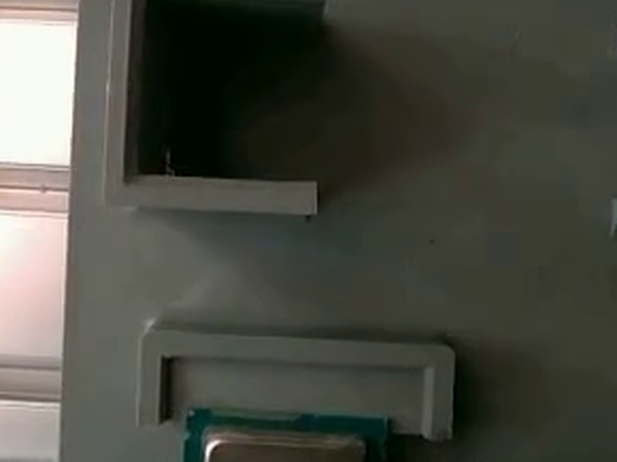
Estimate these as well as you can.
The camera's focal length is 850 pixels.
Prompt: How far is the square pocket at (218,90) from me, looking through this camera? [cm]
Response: Roughly 16.6 centimeters

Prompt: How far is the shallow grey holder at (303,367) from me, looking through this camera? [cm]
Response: Roughly 16.1 centimeters

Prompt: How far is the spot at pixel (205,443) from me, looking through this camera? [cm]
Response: Roughly 15.7 centimeters

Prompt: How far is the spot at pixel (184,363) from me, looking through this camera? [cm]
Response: Roughly 16.0 centimeters

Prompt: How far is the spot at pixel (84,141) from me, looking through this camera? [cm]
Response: Roughly 16.7 centimeters

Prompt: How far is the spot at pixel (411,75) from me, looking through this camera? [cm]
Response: Roughly 16.8 centimeters

